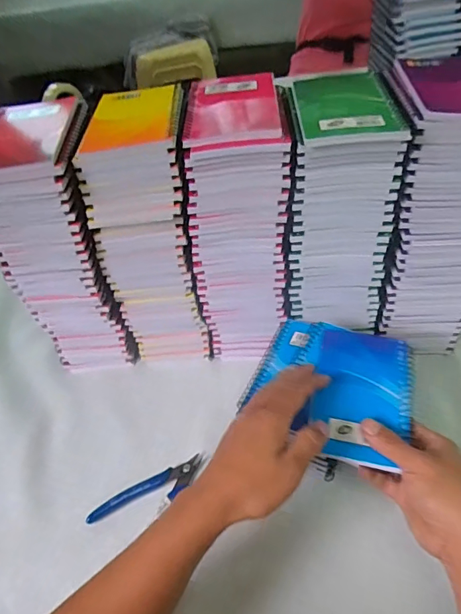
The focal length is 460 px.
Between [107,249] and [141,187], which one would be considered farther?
[107,249]

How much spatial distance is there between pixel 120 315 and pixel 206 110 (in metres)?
0.238

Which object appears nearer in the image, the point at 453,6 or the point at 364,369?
the point at 364,369

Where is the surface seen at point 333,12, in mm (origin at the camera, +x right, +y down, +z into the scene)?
(270, -772, 1204)

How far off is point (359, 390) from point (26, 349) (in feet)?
1.415

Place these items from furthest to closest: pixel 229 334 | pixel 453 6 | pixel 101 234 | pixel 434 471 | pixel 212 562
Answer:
1. pixel 453 6
2. pixel 229 334
3. pixel 101 234
4. pixel 212 562
5. pixel 434 471

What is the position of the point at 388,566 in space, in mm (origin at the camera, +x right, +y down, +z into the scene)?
(131, 216, 382)

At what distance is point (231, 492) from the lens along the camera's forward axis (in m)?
0.331

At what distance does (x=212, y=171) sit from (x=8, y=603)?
412 mm

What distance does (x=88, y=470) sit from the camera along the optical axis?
480mm

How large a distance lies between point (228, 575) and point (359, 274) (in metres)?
0.300

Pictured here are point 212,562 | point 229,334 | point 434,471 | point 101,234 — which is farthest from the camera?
point 229,334

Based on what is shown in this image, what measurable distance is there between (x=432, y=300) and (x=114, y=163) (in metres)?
0.347

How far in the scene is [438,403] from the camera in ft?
1.631

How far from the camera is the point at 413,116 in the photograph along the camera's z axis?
365 millimetres

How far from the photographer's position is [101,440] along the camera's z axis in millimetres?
503

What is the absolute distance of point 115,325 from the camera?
0.527m

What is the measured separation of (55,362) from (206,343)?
19.9 cm

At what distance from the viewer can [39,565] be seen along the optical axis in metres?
0.419

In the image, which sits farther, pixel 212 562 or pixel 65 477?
pixel 65 477

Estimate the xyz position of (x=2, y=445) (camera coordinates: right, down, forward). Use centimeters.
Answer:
(-25.3, 15.4, 50.9)

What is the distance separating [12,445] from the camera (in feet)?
1.664

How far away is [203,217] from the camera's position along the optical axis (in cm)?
42.0
